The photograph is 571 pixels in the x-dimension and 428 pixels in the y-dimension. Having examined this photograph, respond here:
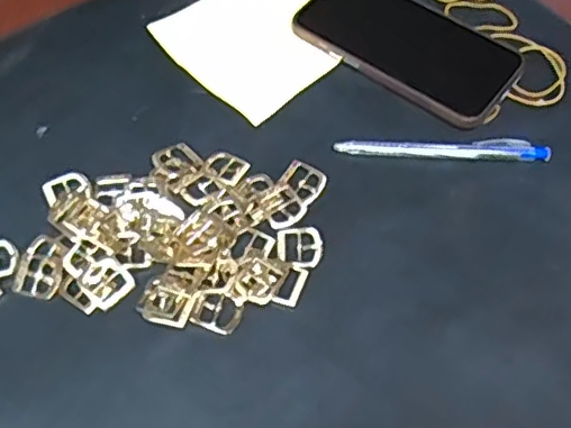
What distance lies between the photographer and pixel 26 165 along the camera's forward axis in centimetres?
44.2

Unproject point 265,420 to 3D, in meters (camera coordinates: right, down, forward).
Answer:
(-0.010, 0.110, 0.360)

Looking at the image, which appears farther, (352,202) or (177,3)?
(177,3)

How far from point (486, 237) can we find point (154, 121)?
23.0 centimetres

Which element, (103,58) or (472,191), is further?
(103,58)

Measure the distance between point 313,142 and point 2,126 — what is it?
208mm

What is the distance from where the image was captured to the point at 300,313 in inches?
15.24

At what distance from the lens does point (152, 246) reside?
403 millimetres

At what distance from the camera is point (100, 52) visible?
49.4 cm

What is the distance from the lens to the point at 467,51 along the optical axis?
481 millimetres

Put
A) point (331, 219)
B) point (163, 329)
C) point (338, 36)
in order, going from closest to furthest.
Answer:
point (163, 329) → point (331, 219) → point (338, 36)

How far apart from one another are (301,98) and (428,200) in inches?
4.54

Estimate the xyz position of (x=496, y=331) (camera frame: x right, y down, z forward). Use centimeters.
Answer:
(11.9, 6.6, 38.0)

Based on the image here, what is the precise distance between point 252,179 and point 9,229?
0.15 metres

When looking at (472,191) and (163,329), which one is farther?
(472,191)

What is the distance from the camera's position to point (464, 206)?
42.4 cm

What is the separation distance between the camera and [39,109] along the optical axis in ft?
1.53

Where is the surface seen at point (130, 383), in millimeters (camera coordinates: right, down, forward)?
(-83, 92, 367)

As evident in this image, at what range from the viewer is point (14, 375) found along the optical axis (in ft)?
1.20

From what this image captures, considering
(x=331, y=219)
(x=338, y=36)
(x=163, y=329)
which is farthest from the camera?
(x=338, y=36)

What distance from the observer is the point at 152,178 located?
1.405ft

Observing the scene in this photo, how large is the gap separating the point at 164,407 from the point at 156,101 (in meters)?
0.21

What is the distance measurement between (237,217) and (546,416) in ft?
0.68
